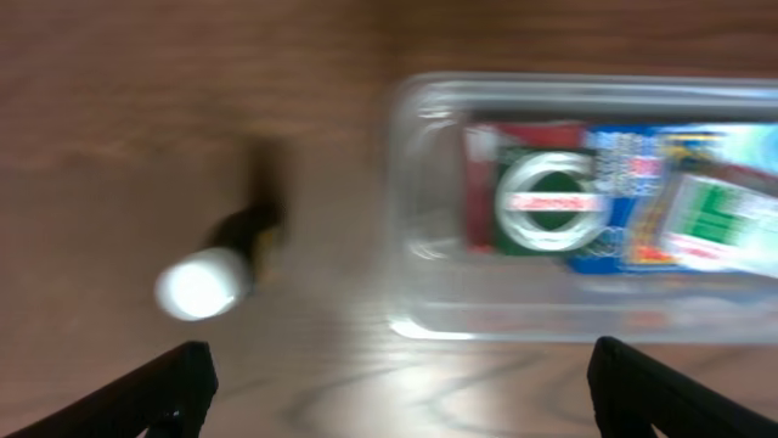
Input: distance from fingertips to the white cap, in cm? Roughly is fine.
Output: 13 centimeters.
